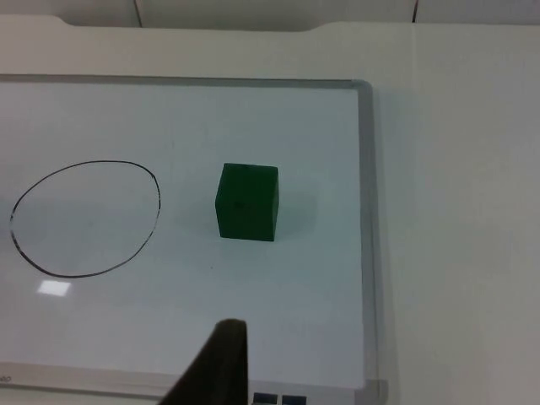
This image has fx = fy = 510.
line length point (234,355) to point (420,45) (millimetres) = 650
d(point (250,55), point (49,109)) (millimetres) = 256
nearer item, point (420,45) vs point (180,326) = point (180,326)
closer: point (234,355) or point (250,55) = point (234,355)
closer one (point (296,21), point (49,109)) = point (49,109)
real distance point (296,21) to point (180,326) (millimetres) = 499
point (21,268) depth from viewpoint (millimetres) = 466
